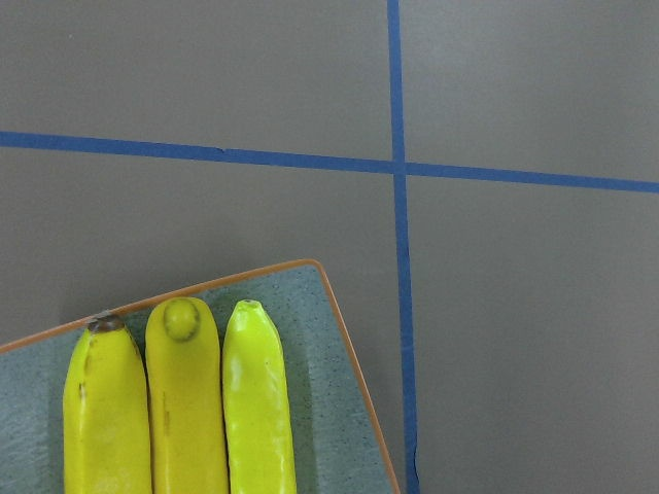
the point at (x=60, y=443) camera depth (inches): 9.8
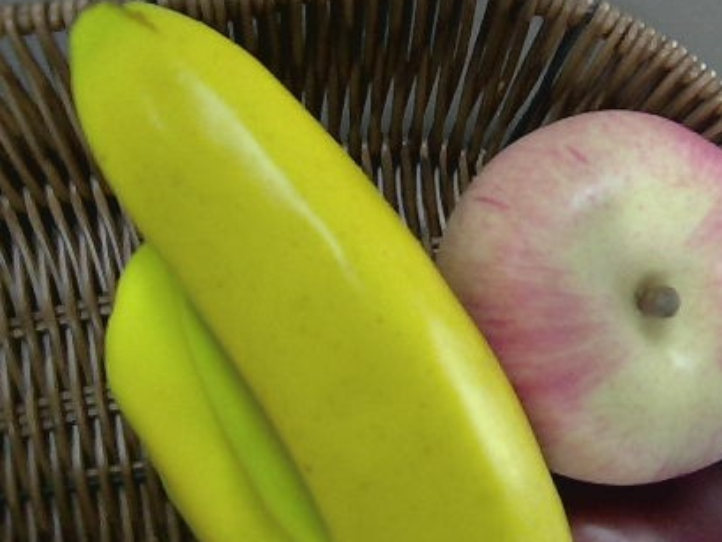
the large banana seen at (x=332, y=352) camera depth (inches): 5.5
